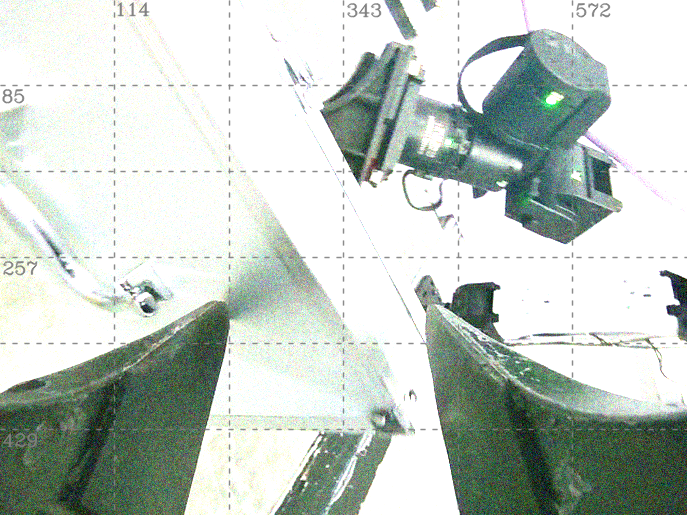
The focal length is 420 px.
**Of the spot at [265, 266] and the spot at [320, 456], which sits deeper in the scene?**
spot at [320, 456]

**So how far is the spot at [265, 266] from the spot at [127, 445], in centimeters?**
6.2

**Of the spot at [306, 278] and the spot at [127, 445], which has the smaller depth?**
spot at [127, 445]

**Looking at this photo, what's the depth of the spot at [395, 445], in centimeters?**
58.7

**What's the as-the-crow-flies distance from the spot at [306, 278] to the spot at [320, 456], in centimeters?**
41.8

